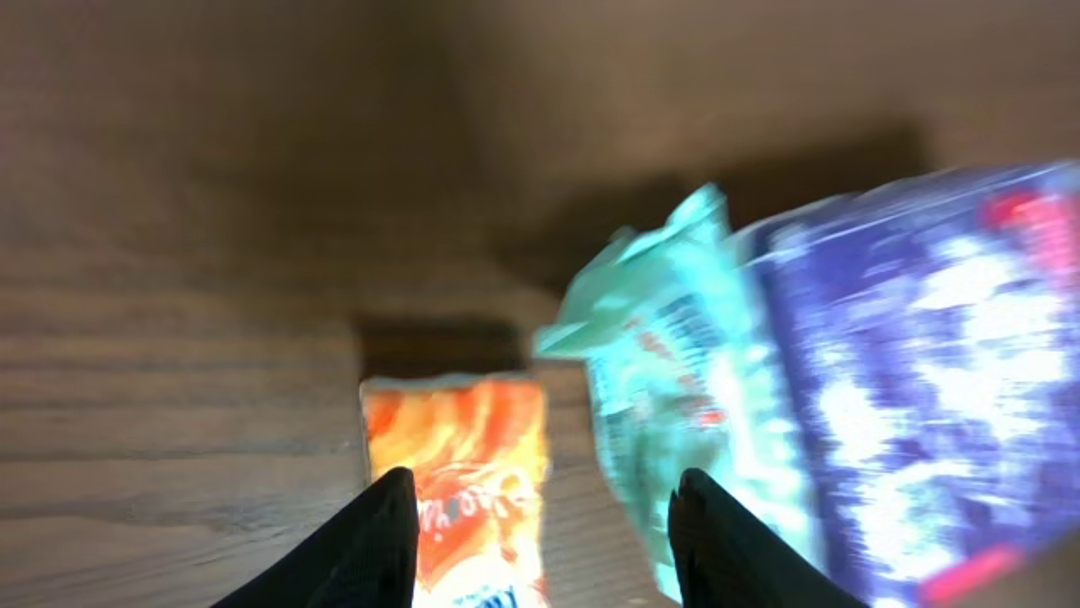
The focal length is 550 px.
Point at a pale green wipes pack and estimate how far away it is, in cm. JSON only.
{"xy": [662, 326], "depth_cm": 15.2}
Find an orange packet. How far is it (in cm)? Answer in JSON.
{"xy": [456, 424], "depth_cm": 15.0}
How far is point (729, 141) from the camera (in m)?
0.209
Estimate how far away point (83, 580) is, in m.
0.148
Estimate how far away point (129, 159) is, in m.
0.151
